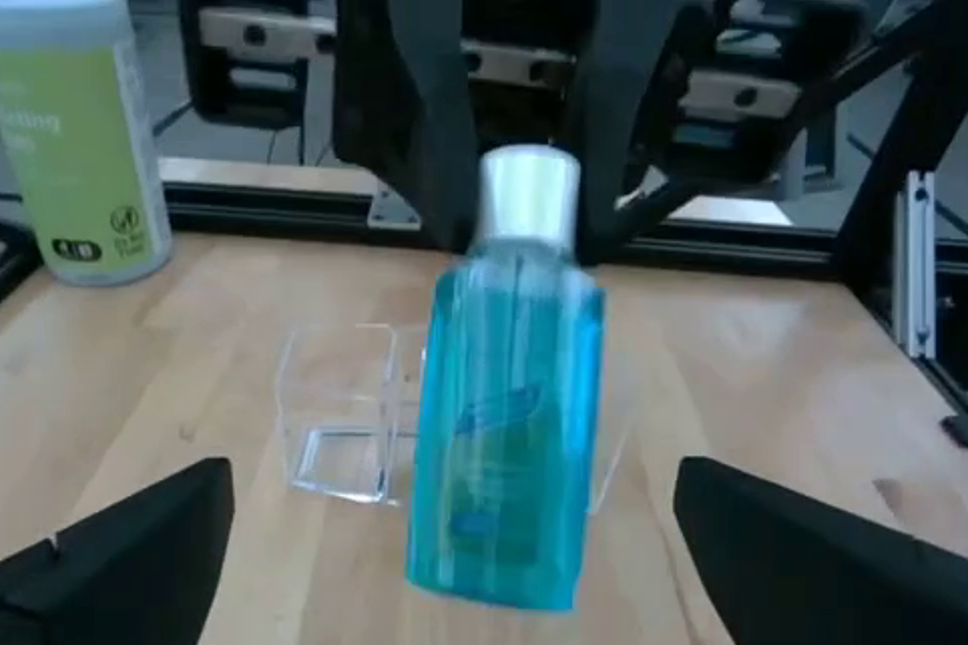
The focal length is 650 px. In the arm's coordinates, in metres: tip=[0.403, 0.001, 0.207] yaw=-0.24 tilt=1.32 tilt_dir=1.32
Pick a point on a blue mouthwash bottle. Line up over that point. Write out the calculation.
Blue mouthwash bottle: at (515, 332)
Spot straight below the gripper: (447, 530)
Offset right in the image ≈ 0.012 m
Offset up in the image ≈ 0.023 m
Image right, in the arm's axes = (cos(yaw), sin(yaw)) = (cos(-0.24), sin(-0.24)) = (0.971, -0.238)
Image up, in the arm's axes = (-sin(yaw), cos(yaw)) = (0.238, 0.971)
Move = offset right * image right + offset up * image up = 0.012 * (0.971, -0.238) + 0.023 * (0.238, 0.971) = (0.017, 0.019) m
Target = tip + move = (0.403, 0.001) + (0.017, 0.019) = (0.420, 0.020) m
Length of the move = sqrt(0.017^2 + 0.019^2) = 0.025 m
Lined up to begin with (within 0.02 m)? 0.025 >= 0.02, so no
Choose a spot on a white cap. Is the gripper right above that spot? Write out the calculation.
White cap: at (529, 169)
Spot straight below the gripper: (447, 530)
Offset right in the image ≈ 0.015 m
Offset up in the image ≈ 0.048 m
Image right, in the arm's axes = (cos(yaw), sin(yaw)) = (cos(-0.24), sin(-0.24)) = (0.971, -0.238)
Image up, in the arm's axes = (-sin(yaw), cos(yaw)) = (0.238, 0.971)
Move = offset right * image right + offset up * image up = 0.015 * (0.971, -0.238) + 0.048 * (0.238, 0.971) = (0.026, 0.043) m
Target = tip + move = (0.403, 0.001) + (0.026, 0.043) = (0.429, 0.044) m
Length of the move = sqrt(0.026^2 + 0.043^2) = 0.050 m
Lined up (within 0.02 m)? 0.050 >= 0.02, so no
